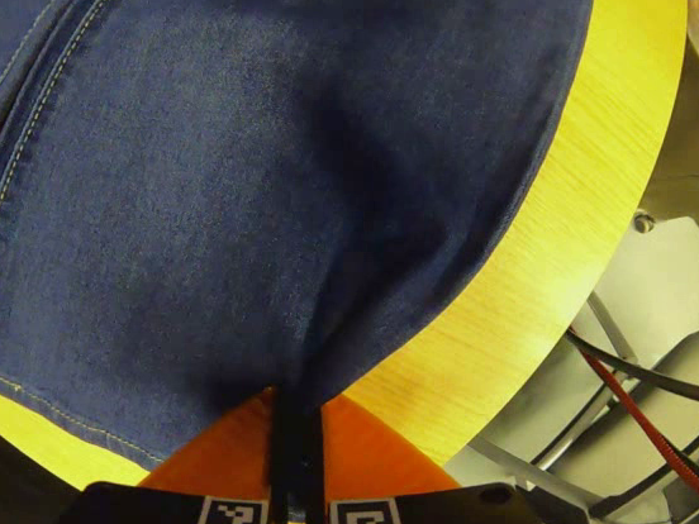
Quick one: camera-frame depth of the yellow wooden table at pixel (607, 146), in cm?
12.2 centimeters
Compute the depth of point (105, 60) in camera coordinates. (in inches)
3.7 inches
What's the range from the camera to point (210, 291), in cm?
11.2 centimeters
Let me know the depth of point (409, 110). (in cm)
10.6 centimeters
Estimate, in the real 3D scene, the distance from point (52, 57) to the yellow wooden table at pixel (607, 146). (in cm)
19.9 centimeters
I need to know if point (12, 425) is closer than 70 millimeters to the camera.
No
